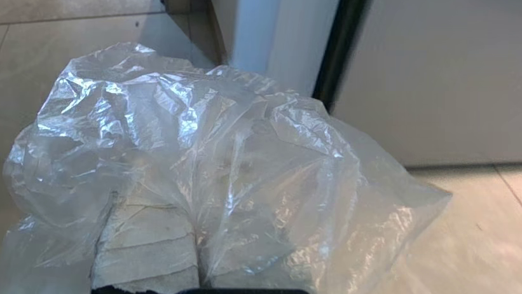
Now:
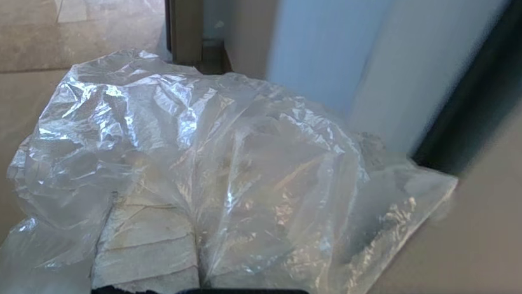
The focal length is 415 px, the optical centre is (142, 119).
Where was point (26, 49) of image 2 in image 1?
[37, 5]
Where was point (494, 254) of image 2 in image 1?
[405, 114]
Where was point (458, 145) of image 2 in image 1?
[357, 5]
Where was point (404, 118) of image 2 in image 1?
out of view
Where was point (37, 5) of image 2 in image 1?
out of view
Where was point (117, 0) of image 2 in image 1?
out of view
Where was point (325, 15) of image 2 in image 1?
out of view
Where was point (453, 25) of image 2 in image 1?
out of view
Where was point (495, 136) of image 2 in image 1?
out of view
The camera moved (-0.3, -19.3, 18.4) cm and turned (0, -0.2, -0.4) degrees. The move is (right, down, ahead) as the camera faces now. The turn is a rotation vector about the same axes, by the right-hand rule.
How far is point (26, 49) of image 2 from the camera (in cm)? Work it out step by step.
Match in image 1: (37, 5)
Lens distortion: small
Corrected for the turn = (37, 5) rotated by (0, 0.2, 0.4) degrees = (39, 4)
Parallax in y = 4 - 49 = -45 px
Pixels from centre = 4 - 119 = -115 px
Depth = (focal length * move down - pixels from centre * move ahead) / parallax = (415 * (-19.3) - (-115) * 18.4) / (-45) = (-8009.5 - (-2116)) / (-45) = -5893.5 / (-45) = 131.0 cm
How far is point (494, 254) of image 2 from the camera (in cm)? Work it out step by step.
Match in image 1: (405, 114)
Lens distortion: too large to triangulate
Estimated depth: about 57.0 cm
